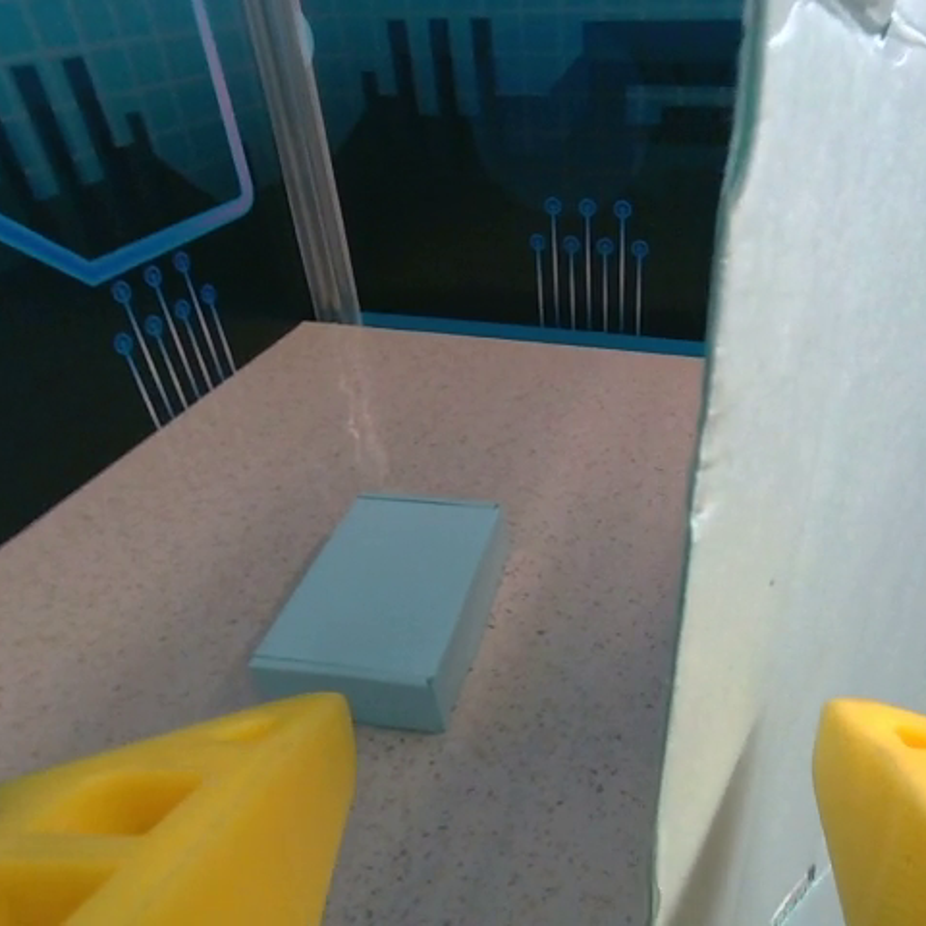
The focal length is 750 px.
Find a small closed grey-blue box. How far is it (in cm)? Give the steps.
Pixel: (384, 608)
Endpoints: (301, 577), (483, 633)
Apparent size = √((483 - 301)² + (633 - 577)²) = 190 px
Physical size ≈ 11.4 cm
Distance = focal length × physical size / apparent size = 750 × 11.4 / 190 = 45.0 cm
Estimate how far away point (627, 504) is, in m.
0.56
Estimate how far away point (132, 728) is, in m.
0.41
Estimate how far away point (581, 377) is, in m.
0.73
